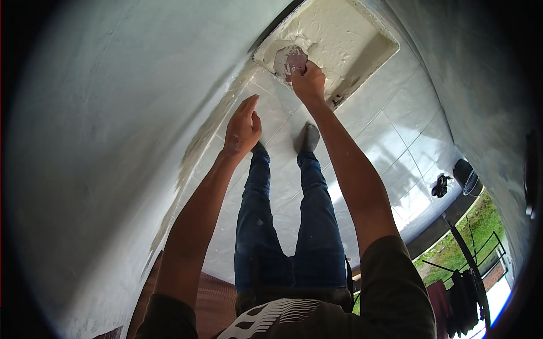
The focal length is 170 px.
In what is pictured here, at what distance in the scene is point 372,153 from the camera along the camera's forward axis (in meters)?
1.055

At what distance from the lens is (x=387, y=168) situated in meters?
1.114

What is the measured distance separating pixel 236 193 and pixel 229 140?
0.955 m

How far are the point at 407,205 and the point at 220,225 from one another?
2554 millimetres

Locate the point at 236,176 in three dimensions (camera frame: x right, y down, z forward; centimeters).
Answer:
(-24.3, 1.6, 120.2)

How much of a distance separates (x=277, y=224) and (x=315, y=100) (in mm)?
1269

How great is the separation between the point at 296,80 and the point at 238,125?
0.158 m

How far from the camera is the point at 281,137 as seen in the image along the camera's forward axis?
1036 mm

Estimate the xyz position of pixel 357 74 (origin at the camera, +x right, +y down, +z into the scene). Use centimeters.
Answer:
(25.3, -29.0, 40.2)

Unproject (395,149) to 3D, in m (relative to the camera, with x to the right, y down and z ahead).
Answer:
(0.897, -0.178, 1.008)

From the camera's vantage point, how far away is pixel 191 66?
204mm

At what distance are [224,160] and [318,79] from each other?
10.25 inches

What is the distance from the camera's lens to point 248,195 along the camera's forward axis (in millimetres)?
682

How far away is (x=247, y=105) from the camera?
0.361m

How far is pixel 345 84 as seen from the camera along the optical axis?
0.421 metres

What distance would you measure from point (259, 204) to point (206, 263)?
1.991 m

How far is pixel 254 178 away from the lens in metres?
0.794

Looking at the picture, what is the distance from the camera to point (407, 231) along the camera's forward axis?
1453 millimetres
